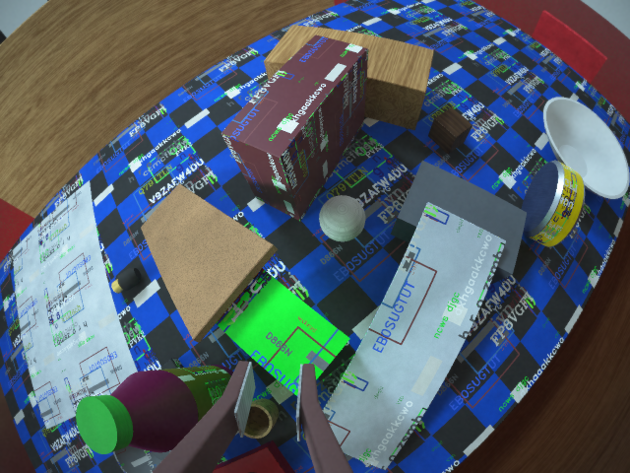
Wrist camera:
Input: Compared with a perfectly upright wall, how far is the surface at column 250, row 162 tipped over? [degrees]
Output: About 0 degrees
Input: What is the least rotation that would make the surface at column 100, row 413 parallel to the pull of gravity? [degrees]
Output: About 90 degrees
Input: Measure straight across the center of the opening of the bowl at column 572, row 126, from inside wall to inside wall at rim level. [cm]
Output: About 14.9 centimeters
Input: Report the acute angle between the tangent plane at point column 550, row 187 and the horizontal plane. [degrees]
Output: About 90 degrees
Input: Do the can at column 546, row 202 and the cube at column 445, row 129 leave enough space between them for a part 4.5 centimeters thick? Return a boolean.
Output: True
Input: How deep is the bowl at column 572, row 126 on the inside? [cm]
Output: About 4.3 centimeters
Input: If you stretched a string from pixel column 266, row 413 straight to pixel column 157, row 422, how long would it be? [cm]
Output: About 10.4 centimeters
